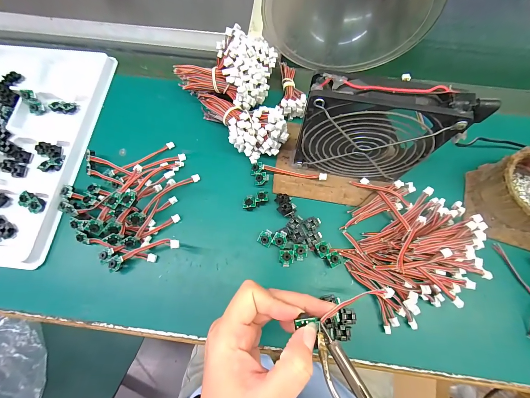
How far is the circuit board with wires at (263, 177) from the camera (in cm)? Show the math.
Edges: (251, 168), (326, 179)
Actual size: about 8.9 cm
Size in pixels = sqrt((326 - 251)^2 + (179 - 168)^2) = 76 px
Focal length: about 250 px
Depth = focal length * actual size / size in pixels = 250 * 8.9 / 76 = 29.3 cm
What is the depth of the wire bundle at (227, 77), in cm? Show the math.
Edges: (173, 66), (266, 98)
Actual size: about 12.2 cm
Size in pixels = sqrt((266 - 173)^2 + (98 - 66)^2) = 98 px
Depth = focal length * actual size / size in pixels = 250 * 12.2 / 98 = 31.1 cm
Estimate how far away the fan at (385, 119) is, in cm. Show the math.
Edges: (311, 81), (501, 105)
Actual size: about 18.2 cm
Size in pixels = sqrt((501 - 311)^2 + (105 - 81)^2) = 192 px
Depth = focal length * actual size / size in pixels = 250 * 18.2 / 192 = 23.7 cm
